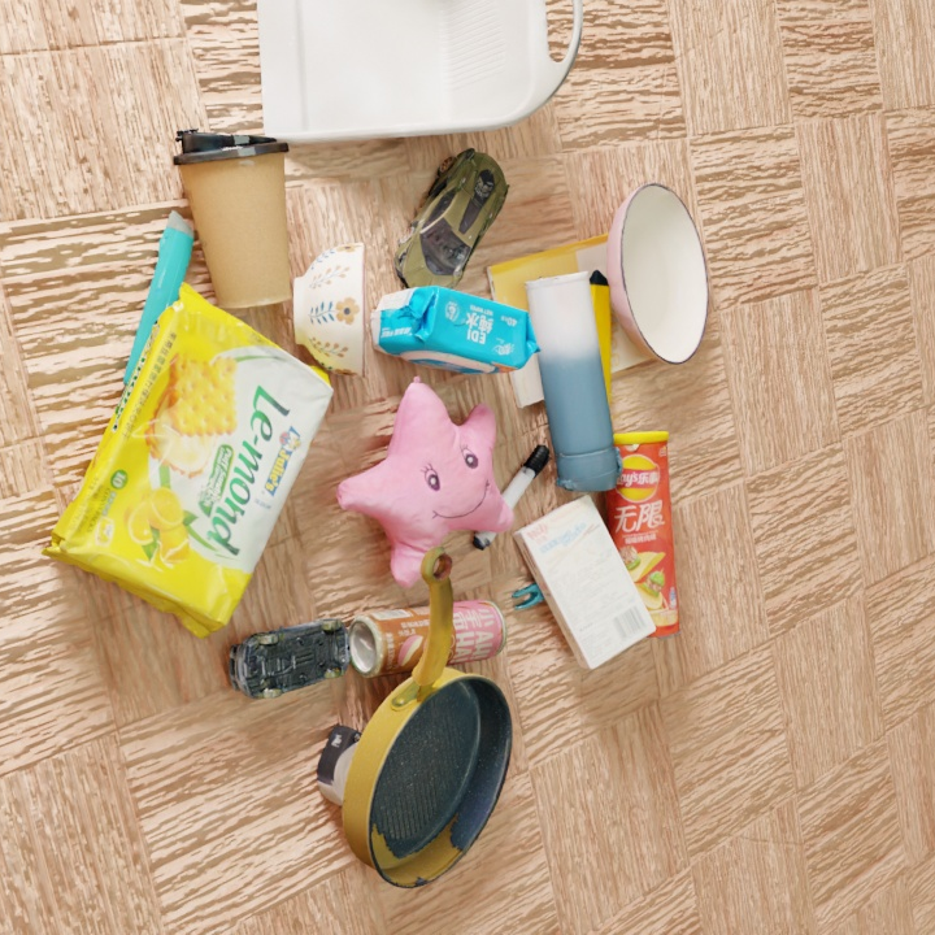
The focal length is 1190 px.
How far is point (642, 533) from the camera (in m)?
1.216
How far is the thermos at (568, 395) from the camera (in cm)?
118.5
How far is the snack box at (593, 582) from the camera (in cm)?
119.6
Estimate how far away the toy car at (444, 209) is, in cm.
112.3
